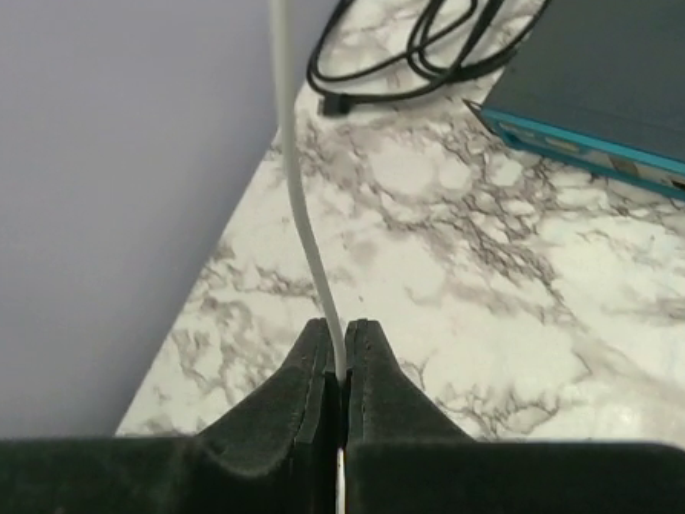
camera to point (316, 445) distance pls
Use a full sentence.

In this image, the depth of point (316, 445) is roughly 7.7 centimetres.

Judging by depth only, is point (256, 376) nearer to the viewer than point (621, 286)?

no

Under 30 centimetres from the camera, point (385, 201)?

no

